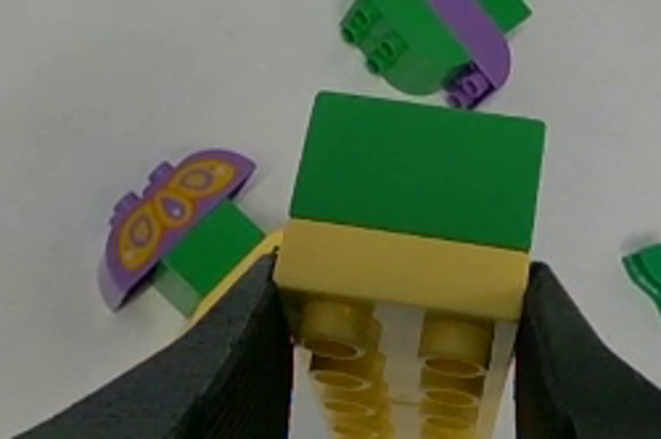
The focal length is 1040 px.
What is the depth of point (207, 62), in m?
0.401
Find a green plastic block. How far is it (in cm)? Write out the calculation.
Pixel: (384, 162)
Edge pixels: (301, 152), (537, 186)
Apparent size = sqrt((537 - 301)**2 + (186 - 152)**2) = 238 px
Physical size ~ 3.1 cm
Distance = focal length * physical size / apparent size = 1040 * 3.1 / 238 = 13.5 cm
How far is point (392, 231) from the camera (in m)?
0.131
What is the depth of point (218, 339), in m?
0.109
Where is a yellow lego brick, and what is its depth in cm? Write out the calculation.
Pixel: (331, 260)
Edge pixels: (281, 253), (524, 289)
Apparent size = sqrt((524 - 281)**2 + (289 - 253)**2) = 246 px
Physical size ~ 3.1 cm
Distance = focal length * physical size / apparent size = 1040 * 3.1 / 246 = 13.1 cm
